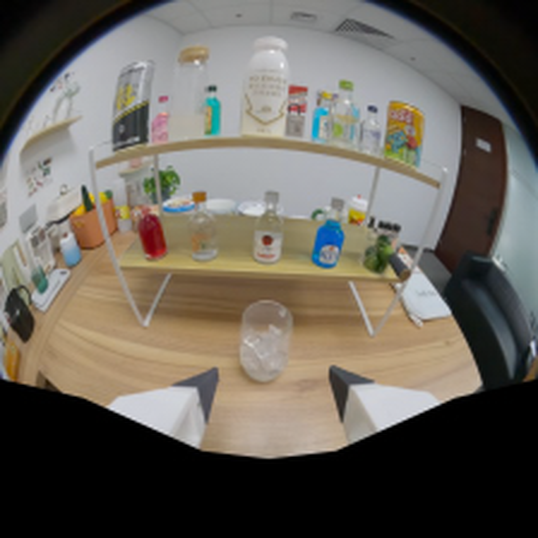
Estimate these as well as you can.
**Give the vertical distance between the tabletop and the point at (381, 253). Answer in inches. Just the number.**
7.6

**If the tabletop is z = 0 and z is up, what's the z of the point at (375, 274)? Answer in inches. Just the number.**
6.3

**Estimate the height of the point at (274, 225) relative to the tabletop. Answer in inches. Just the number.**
8.6

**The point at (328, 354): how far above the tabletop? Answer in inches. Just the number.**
0.0

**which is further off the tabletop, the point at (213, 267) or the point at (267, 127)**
point at (267, 127)

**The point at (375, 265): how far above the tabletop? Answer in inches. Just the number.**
6.7

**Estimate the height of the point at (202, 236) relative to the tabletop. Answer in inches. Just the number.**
7.9

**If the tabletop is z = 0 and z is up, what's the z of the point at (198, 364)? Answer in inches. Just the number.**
0.0

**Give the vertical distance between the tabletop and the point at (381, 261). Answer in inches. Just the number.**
7.1

